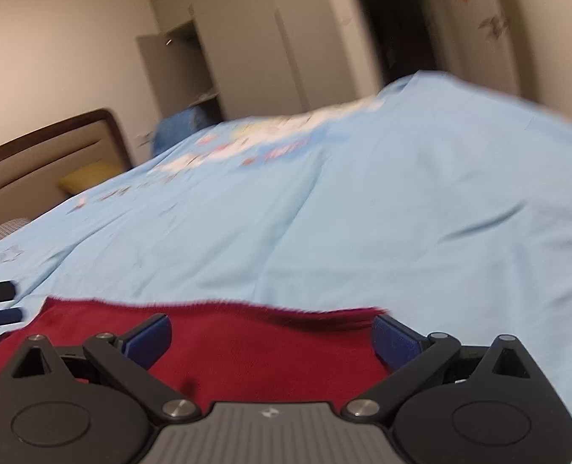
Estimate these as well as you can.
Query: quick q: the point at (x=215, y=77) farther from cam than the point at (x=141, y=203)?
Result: Yes.
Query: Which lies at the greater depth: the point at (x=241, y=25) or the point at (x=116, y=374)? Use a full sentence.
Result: Depth comparison of the point at (x=241, y=25) and the point at (x=116, y=374): the farther is the point at (x=241, y=25).
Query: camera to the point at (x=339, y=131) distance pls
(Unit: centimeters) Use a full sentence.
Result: The point at (x=339, y=131) is at a depth of 73.6 cm.
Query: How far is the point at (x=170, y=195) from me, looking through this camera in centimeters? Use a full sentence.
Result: In camera coordinates, the point at (x=170, y=195) has a depth of 66.8 cm.
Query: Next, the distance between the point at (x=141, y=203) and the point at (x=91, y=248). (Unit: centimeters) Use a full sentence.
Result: The point at (x=91, y=248) lies at a distance from the point at (x=141, y=203) of about 22.5 cm.
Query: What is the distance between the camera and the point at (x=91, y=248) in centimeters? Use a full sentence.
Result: The distance between the lens and the point at (x=91, y=248) is 51.2 cm.
